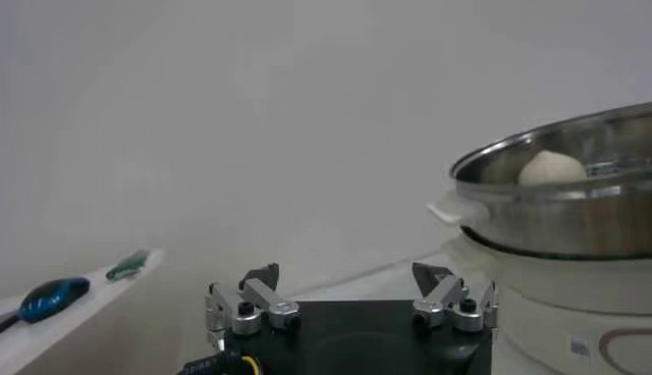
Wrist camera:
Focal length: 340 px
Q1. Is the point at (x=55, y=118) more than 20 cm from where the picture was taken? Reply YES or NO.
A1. YES

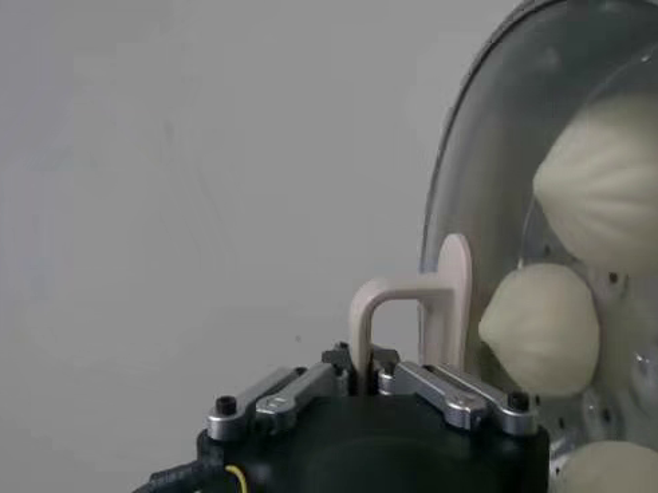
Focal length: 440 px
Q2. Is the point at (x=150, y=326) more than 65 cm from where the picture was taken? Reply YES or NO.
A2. NO

